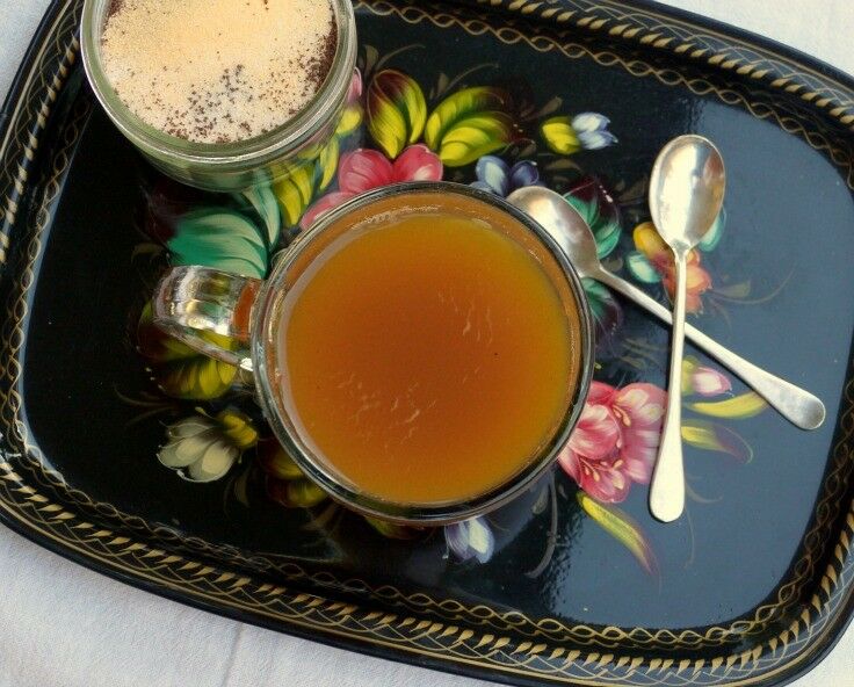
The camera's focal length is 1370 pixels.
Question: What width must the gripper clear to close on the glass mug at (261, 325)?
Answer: 89 millimeters

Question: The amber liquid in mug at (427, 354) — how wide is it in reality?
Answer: 84 millimeters

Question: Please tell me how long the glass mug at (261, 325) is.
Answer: 126 millimeters

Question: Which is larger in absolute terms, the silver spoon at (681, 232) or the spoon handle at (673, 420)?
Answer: The silver spoon

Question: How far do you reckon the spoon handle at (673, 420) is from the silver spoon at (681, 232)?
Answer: 59 millimeters

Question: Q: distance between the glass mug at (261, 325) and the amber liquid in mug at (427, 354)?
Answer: 48 millimeters

